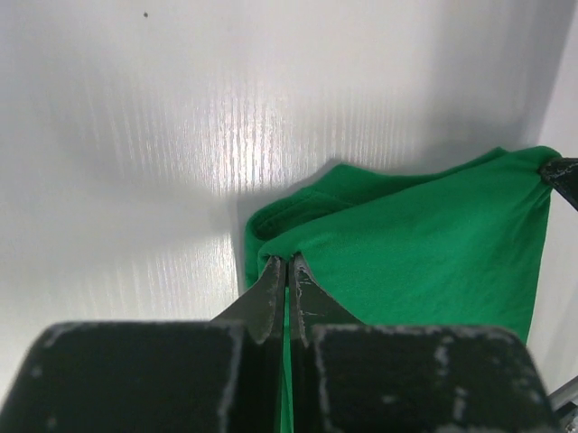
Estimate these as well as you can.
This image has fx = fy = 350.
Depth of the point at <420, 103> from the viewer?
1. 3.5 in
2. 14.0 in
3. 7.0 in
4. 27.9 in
3. 7.0 in
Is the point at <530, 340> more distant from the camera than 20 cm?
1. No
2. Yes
2. Yes
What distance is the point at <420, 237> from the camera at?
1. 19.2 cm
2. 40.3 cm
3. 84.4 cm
1. 19.2 cm
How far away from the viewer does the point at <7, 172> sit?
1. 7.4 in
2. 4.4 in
2. 4.4 in
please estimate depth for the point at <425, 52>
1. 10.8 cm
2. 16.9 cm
2. 16.9 cm
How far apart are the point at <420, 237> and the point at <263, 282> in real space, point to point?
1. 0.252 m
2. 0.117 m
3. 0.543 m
2. 0.117 m
